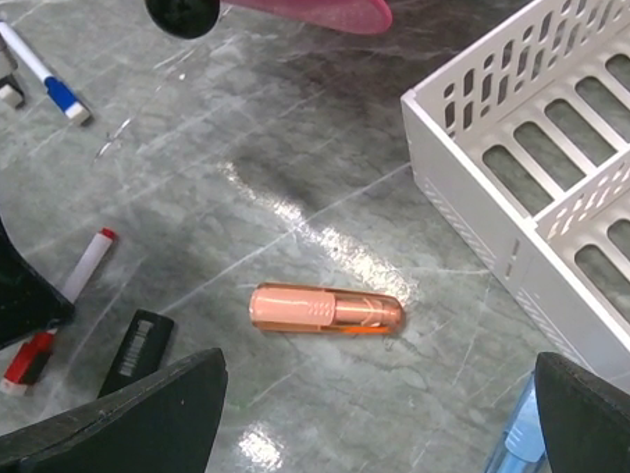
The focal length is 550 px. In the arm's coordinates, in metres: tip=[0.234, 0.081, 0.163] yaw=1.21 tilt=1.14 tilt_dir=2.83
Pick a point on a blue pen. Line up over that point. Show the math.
Blue pen: pixel (516, 459)
Where the gripper would land: (423, 402)
Error right in the image ~ 0.047 m
Error up in the image ~ -0.029 m
Image right, in the arm's axes = (cos(yaw), sin(yaw)) = (cos(1.21), sin(1.21)) = (0.353, 0.936)
Image up, in the arm's axes = (-sin(yaw), cos(yaw)) = (-0.936, 0.353)
Move = error right * image right + error up * image up = 0.047 * (0.353, 0.936) + (-0.029) * (-0.936, 0.353) = (0.044, 0.034) m
New position = tip + move = (0.234, 0.081) + (0.044, 0.034) = (0.278, 0.115) m
Distance to move = sqrt(0.044**2 + 0.034**2) = 0.056 m
Lined up before the move (within 0.02 m)? 0.056 >= 0.02, so no
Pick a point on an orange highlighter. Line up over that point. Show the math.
Orange highlighter: pixel (281, 306)
Where the gripper would land: (423, 402)
Error right in the image ~ -0.077 m
Error up in the image ~ 0.052 m
Image right, in the arm's axes = (cos(yaw), sin(yaw)) = (cos(1.21), sin(1.21)) = (0.353, 0.936)
Image up, in the arm's axes = (-sin(yaw), cos(yaw)) = (-0.936, 0.353)
Move = error right * image right + error up * image up = -0.077 * (0.353, 0.936) + 0.052 * (-0.936, 0.353) = (-0.076, -0.054) m
New position = tip + move = (0.234, 0.081) + (-0.076, -0.054) = (0.158, 0.027) m
Distance to move = sqrt((-0.076)**2 + (-0.054)**2) = 0.093 m
Lined up before the move (within 0.02 m)? 0.093 >= 0.02, so no
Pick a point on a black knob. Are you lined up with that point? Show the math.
Black knob: pixel (182, 3)
Where the gripper would land: (423, 402)
Error right in the image ~ -0.087 m
Error up in the image ~ 0.154 m
Image right, in the arm's axes = (cos(yaw), sin(yaw)) = (cos(1.21), sin(1.21)) = (0.353, 0.936)
Image up, in the arm's axes = (-sin(yaw), cos(yaw)) = (-0.936, 0.353)
Move = error right * image right + error up * image up = -0.087 * (0.353, 0.936) + 0.154 * (-0.936, 0.353) = (-0.175, -0.027) m
New position = tip + move = (0.234, 0.081) + (-0.175, -0.027) = (0.059, 0.054) m
Distance to move = sqrt((-0.175)**2 + (-0.027)**2) = 0.177 m
Lined up (within 0.02 m)? 0.177 >= 0.02, so no
